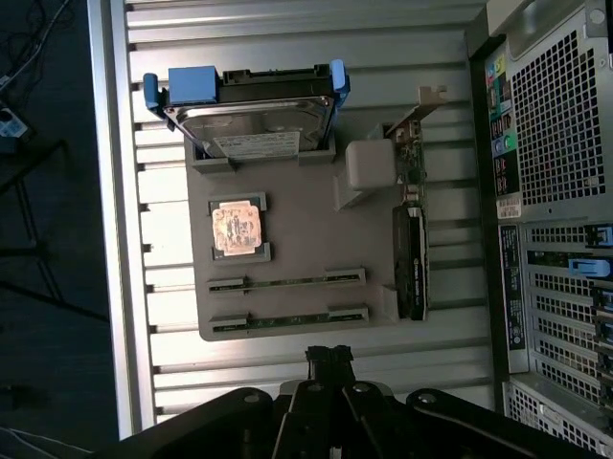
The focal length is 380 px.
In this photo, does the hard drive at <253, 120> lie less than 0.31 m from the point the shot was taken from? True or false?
True.
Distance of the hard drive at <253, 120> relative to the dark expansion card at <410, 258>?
Approx. 0.157 m.
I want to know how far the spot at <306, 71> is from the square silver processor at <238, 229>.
Approx. 0.170 m.
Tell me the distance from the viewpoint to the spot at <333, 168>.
Approx. 0.364 m.
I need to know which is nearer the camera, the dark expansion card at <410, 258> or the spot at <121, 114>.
The dark expansion card at <410, 258>.
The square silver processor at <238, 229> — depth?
Approx. 0.347 m.
